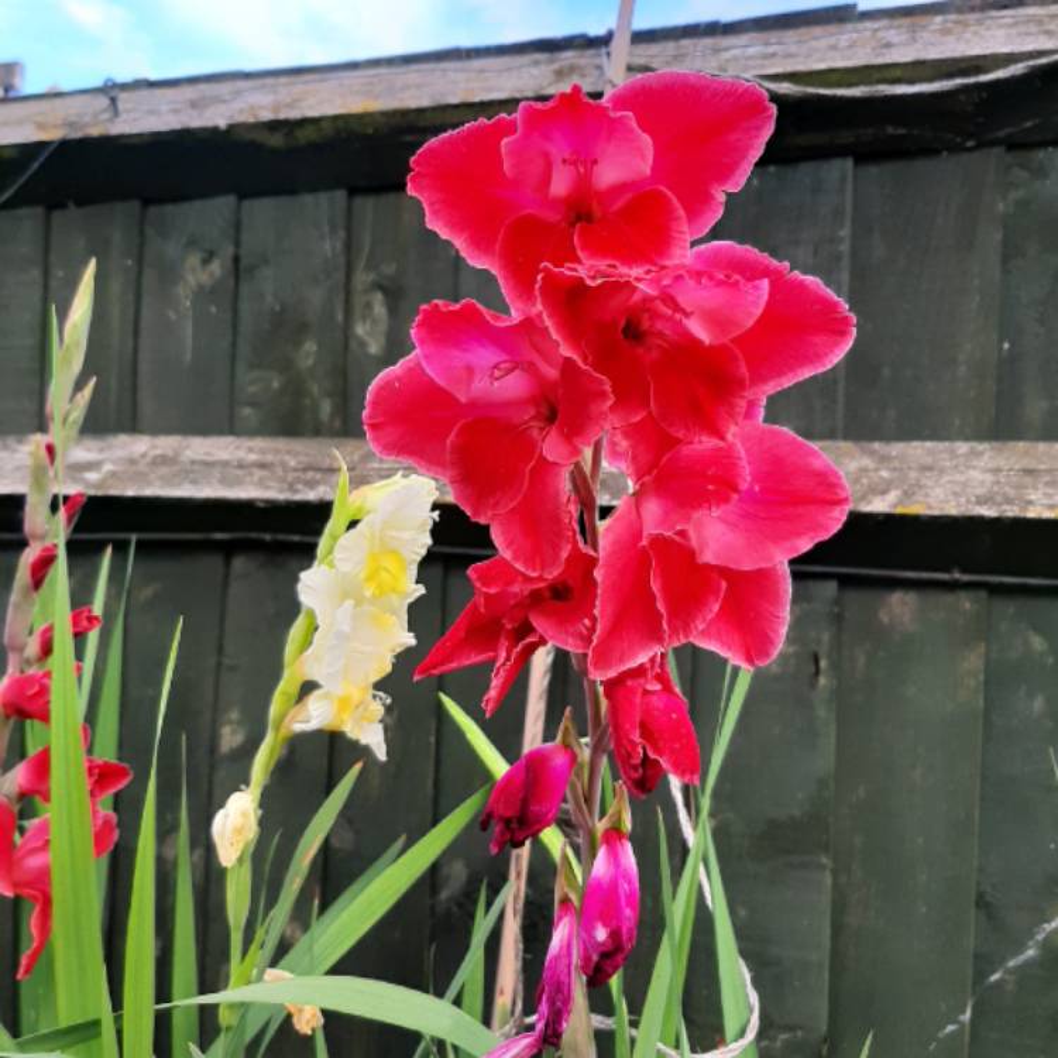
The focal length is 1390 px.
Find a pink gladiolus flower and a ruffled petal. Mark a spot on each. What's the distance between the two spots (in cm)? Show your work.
Pink gladiolus flower: at (591, 177), depth ~ 44.6 cm
Ruffled petal: at (698, 136), depth ~ 44.9 cm
Offset in the image plane ~ 3.7 cm
Depth offset = 44.9 - 44.6 = 0.3 cm
Distance = sqrt(offset in the image plane**2 + depth offset**2) = sqrt(3.7**2 + 0.3**2) = 3.7 cm
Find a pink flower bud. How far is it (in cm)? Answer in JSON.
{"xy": [610, 909], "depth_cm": 42.0}
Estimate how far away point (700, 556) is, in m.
0.447
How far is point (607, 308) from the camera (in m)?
0.430
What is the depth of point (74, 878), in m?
0.530
